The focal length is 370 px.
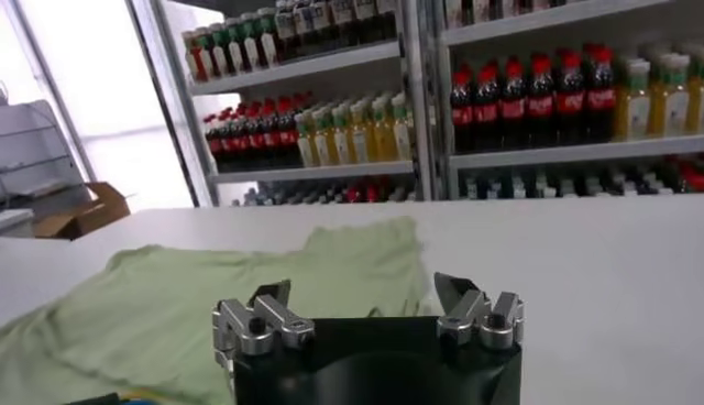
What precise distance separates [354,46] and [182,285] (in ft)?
3.035

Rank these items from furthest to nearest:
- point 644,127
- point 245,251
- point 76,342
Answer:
point 644,127
point 245,251
point 76,342

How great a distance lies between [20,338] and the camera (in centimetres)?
46.3

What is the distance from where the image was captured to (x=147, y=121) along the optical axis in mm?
2480

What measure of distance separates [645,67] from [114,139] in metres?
3.050

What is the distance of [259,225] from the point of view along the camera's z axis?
0.707 meters

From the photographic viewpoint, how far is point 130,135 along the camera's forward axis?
2.592 meters

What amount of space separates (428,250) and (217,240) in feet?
1.306

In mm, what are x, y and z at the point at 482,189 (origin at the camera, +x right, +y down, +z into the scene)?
(441, -59, 1269)

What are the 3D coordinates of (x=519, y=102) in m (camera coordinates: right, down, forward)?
(0.459, -0.290, 1.016)

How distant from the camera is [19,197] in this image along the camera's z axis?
2.647m

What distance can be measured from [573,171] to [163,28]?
2263mm

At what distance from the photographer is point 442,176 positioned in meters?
1.107

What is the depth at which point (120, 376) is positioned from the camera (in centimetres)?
36.6

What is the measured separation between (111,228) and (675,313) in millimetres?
1026

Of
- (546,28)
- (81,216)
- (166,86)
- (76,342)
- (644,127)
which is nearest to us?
(76,342)

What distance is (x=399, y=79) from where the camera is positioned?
1.412 meters

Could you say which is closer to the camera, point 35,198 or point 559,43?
point 559,43

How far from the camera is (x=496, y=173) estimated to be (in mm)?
1281

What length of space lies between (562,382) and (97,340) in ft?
1.641

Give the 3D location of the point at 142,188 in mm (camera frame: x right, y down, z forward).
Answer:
(-1618, -137, 2748)

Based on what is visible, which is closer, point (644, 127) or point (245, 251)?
point (245, 251)

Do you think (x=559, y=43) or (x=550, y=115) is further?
(x=559, y=43)
